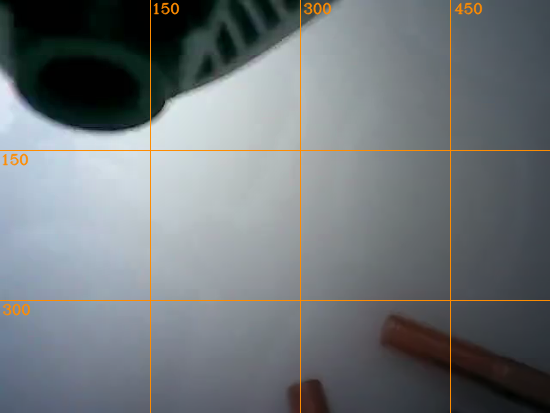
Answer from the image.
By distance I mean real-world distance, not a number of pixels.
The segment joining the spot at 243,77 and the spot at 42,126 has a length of 11.4 cm.
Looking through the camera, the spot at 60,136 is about 21.6 cm away.
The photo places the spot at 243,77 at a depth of 20.8 cm.
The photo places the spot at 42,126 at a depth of 21.4 cm.
